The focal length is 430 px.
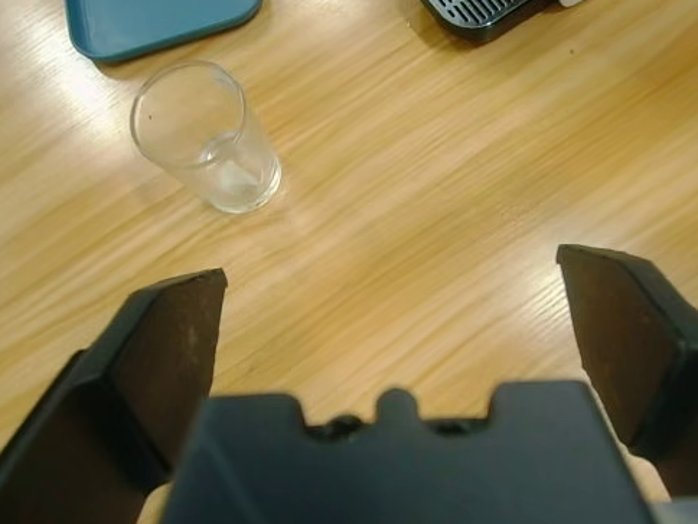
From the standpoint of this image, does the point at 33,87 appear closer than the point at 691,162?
No

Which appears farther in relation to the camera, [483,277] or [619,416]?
[483,277]

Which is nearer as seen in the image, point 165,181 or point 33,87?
point 165,181

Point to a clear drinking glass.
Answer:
[206, 139]

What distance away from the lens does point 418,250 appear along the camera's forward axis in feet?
1.068

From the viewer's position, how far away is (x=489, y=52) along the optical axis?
14.04 inches

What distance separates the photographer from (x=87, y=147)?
0.383 metres

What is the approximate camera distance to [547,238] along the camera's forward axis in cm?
31.4

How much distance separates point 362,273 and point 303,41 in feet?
0.674

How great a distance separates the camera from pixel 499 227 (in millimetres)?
321

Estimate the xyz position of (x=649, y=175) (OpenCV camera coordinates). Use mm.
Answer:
(230, -67, 314)

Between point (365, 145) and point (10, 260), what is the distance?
0.297 metres

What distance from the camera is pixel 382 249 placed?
0.330 metres

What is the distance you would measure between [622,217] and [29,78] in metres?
0.505

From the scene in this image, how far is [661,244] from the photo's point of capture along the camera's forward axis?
11.82 inches

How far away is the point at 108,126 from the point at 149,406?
367mm

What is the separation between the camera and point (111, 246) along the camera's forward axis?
359 millimetres

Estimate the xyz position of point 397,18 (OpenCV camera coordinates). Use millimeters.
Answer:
(41, -203, 375)
